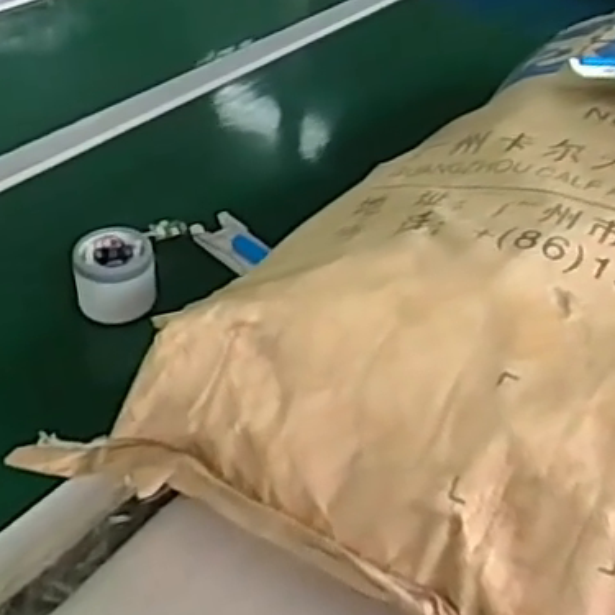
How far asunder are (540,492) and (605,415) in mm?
42

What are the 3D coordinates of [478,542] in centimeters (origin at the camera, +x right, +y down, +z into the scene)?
(7.2, 9.8, 39.3)

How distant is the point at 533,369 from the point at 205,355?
0.513ft

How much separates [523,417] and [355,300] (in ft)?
0.310

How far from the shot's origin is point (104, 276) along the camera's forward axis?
68.3 centimetres

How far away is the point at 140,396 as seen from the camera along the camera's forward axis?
0.472 m

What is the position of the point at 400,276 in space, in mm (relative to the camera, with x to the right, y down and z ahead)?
(45, -16, 436)

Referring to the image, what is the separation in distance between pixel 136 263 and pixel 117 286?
2.3cm

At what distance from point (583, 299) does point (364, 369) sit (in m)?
0.105

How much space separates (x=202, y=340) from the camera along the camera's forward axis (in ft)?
1.487

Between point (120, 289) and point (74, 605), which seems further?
point (120, 289)

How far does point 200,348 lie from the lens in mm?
452

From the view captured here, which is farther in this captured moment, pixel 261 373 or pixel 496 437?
pixel 261 373

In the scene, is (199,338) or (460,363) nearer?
(460,363)

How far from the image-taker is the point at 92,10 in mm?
1247

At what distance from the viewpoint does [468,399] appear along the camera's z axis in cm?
39.9

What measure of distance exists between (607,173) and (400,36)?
1.202 metres

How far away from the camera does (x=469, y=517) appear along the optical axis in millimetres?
394

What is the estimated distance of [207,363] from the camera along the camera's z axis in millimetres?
451

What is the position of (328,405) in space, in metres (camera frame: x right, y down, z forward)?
(0.010, 0.044, 0.422)

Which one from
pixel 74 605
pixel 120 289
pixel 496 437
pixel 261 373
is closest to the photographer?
pixel 496 437

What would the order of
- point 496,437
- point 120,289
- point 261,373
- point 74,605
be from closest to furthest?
point 496,437
point 261,373
point 74,605
point 120,289

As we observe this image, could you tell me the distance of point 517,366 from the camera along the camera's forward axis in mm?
401
